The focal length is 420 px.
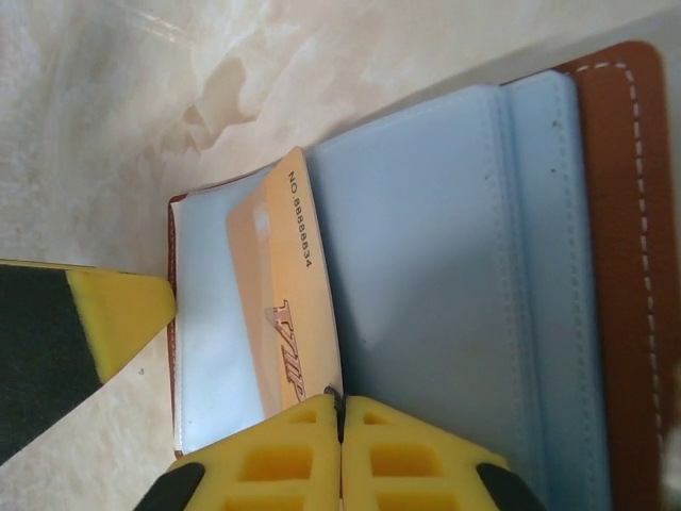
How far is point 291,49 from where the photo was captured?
128mm

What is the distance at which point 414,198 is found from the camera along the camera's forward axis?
0.09 meters

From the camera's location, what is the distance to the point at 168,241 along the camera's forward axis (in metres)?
0.17

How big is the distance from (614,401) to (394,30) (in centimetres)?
9.6

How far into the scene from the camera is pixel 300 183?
10.8cm

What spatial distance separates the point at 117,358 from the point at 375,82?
0.11 meters

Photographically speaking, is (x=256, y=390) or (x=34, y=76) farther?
(x=34, y=76)

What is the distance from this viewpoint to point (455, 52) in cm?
9.4

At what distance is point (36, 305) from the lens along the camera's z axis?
0.12 metres

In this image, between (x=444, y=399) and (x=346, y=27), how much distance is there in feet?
0.33

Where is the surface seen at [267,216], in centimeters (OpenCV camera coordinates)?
(-2.1, -1.3, 12.2)

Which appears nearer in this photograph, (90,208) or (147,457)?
(147,457)

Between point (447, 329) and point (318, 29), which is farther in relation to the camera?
point (318, 29)

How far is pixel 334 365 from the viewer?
100 mm

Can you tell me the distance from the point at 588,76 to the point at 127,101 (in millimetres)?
198

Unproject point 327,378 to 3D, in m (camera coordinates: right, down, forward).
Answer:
(-0.003, 0.029, 0.103)

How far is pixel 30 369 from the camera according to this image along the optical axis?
0.378ft

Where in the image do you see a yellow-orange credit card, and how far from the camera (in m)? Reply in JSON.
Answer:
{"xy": [279, 287], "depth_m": 0.119}
